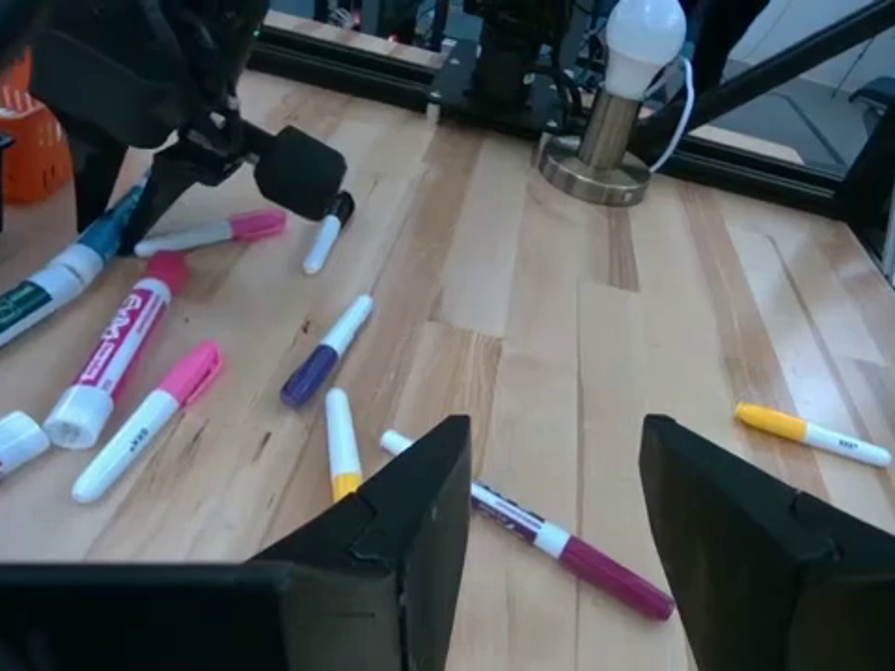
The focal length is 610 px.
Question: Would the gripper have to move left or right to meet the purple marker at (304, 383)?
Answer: Left

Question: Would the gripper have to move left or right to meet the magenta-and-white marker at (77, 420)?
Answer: Left

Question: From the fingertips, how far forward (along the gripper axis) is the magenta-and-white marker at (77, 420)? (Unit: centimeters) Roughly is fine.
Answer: 11 centimeters

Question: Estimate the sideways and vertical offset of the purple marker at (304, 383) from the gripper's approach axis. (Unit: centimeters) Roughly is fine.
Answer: Left 10 centimeters and down 6 centimeters

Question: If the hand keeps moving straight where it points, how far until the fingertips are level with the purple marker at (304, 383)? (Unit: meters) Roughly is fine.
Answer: 0.15 meters

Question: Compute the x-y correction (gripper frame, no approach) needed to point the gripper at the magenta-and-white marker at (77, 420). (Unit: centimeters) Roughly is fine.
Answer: Left 17 centimeters and down 5 centimeters

